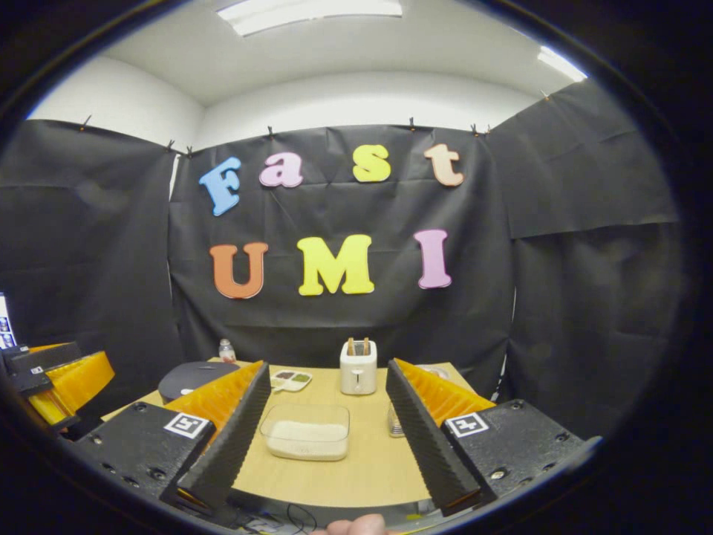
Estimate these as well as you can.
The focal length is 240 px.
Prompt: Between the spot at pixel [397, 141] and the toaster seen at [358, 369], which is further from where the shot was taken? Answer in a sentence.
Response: Of the toaster seen at [358, 369] and the spot at pixel [397, 141], the one farther from the camera is the spot at pixel [397, 141].

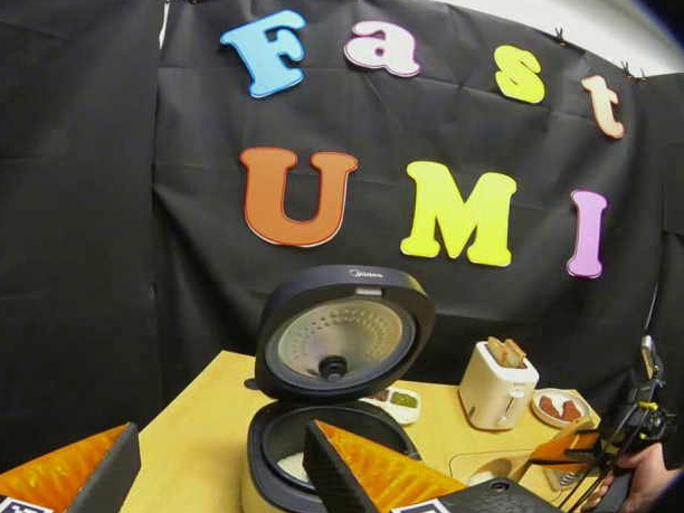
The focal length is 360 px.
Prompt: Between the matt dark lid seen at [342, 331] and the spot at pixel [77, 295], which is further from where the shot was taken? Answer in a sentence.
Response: Of the spot at pixel [77, 295] and the matt dark lid seen at [342, 331], the one farther from the camera is the spot at pixel [77, 295].

